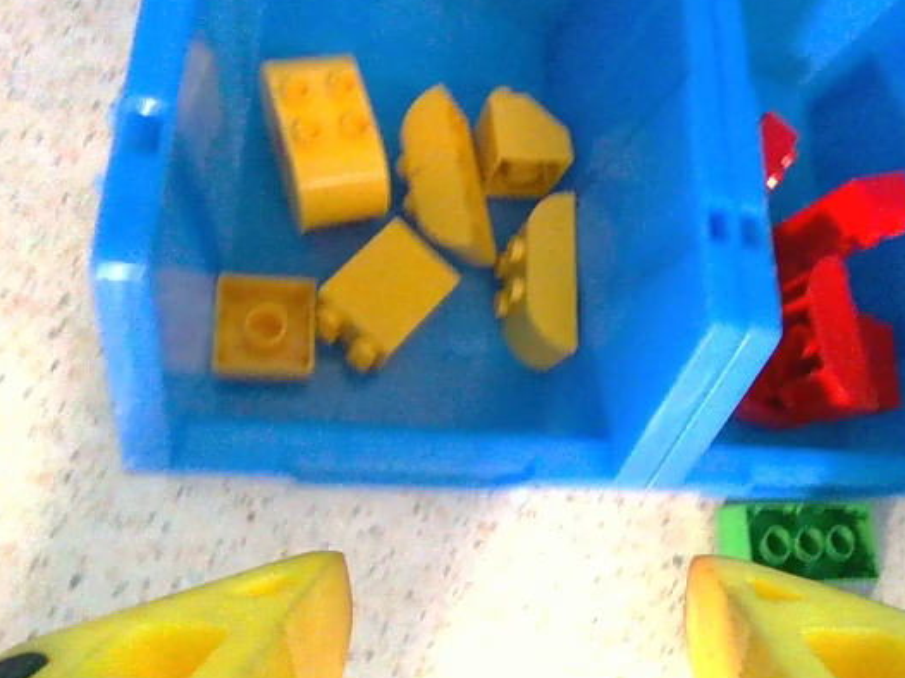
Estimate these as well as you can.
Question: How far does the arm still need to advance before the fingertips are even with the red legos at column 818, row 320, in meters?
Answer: The remaining forward travel before the fingers are even with the red legos at column 818, row 320 is 0.169 meters.

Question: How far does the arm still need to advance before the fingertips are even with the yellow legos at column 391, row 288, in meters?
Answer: The remaining forward travel before the fingers are even with the yellow legos at column 391, row 288 is 0.147 meters.

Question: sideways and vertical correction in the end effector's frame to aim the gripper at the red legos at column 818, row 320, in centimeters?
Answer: Aligning the claw with the red legos at column 818, row 320 in gripper coordinates takes 11.6 centimeters right and 3.6 centimeters down.

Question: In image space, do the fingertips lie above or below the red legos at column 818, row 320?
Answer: The fingertips appear below the red legos at column 818, row 320 in the photo.

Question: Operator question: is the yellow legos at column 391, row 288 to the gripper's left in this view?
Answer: Yep

